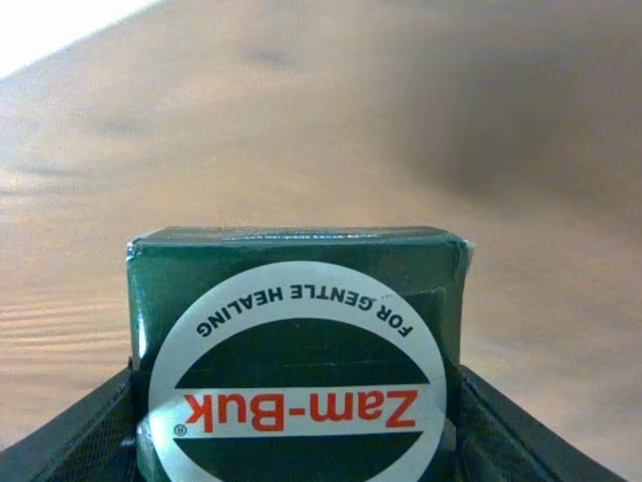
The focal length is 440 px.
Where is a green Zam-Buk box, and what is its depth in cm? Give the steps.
Pixel: (296, 322)
Edge pixels: (133, 354), (458, 354)
Apparent span = 458 − 133 = 325 px
True span ≈ 6.0 cm
Depth = focal length × true span ÷ apparent span = 440 × 6.0 ÷ 325 = 8.1 cm
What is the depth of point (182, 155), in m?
0.29
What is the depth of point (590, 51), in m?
0.20
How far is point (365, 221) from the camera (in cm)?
23.4
